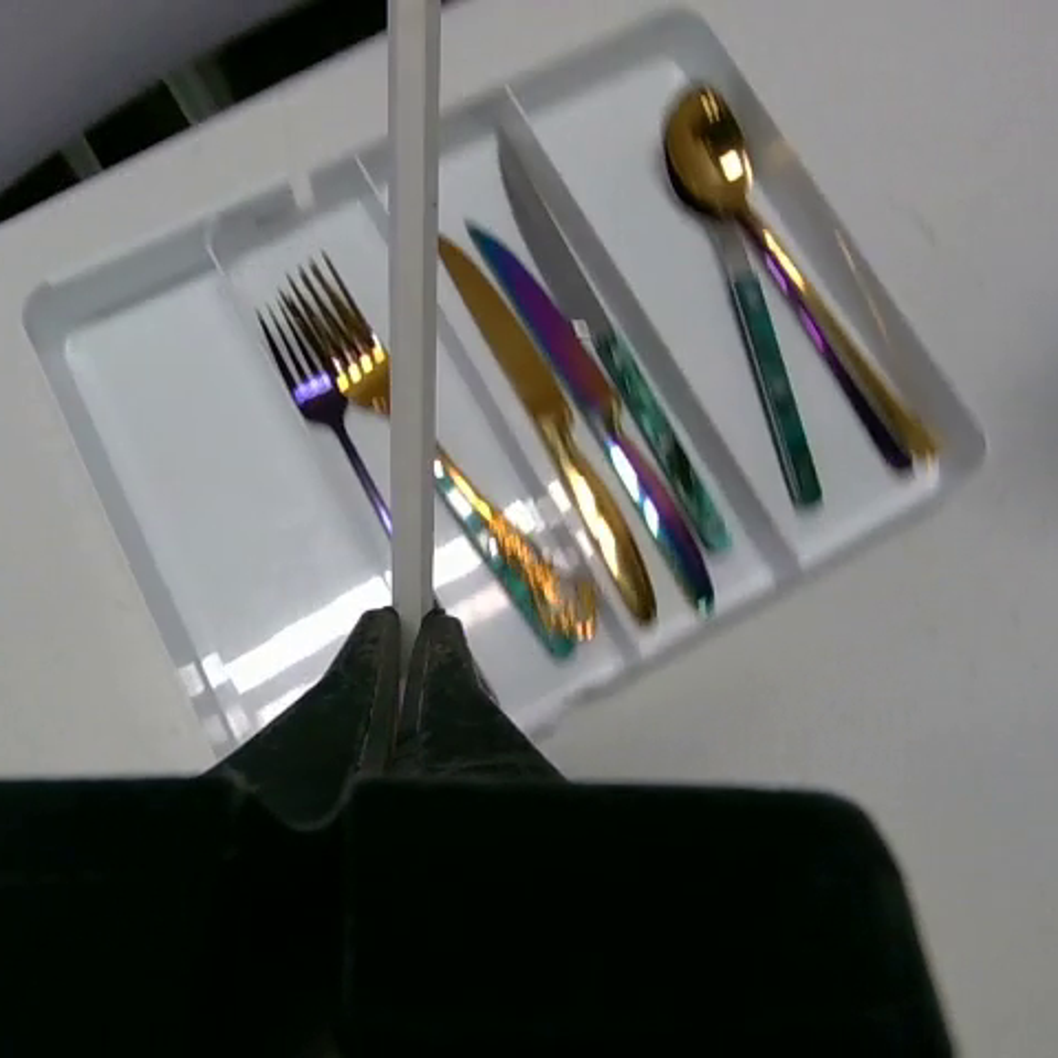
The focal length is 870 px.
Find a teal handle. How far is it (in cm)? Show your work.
Pixel: (618, 358)
Edges: (603, 334), (723, 550)
Size in the image = √((723 - 603)² + (550 - 334)²) = 247 px
Real size ≈ 11.5 cm
Depth = focal length · real size / size in the image = 870 · 11.5 / 247 = 40.5 cm
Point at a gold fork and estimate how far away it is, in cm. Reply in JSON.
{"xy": [327, 320], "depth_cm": 40.6}
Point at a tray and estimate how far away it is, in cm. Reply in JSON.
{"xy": [254, 545], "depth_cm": 39.7}
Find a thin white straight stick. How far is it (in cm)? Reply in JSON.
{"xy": [411, 175], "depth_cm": 15.5}
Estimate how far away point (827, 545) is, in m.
0.400
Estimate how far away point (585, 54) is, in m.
0.419
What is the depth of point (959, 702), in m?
0.390
